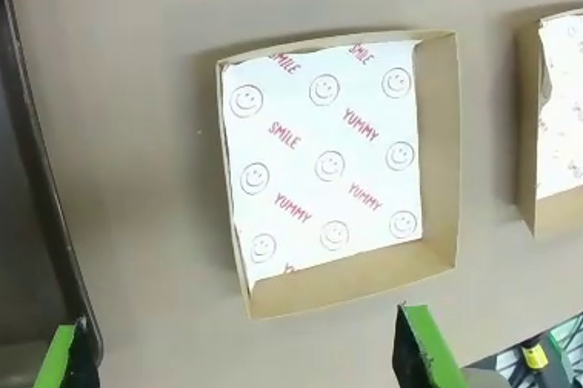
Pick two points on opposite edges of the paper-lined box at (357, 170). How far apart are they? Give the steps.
Real size ≈ 13.2 cm
Edges: (228, 184), (459, 160)
Size in the image = √((459 − 228)² + (184 − 160)²) = 232 px
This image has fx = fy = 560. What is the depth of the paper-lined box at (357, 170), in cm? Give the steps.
Distance = focal length × real size ÷ size in the image = 560 × 13.2 ÷ 232 = 31.9 cm
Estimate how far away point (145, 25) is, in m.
0.271
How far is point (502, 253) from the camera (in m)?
0.366
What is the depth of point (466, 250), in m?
0.357
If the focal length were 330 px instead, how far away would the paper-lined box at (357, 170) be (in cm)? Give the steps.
Distance = focal length × real size ÷ size in the image = 330 × 13.2 ÷ 232 = 18.8 cm
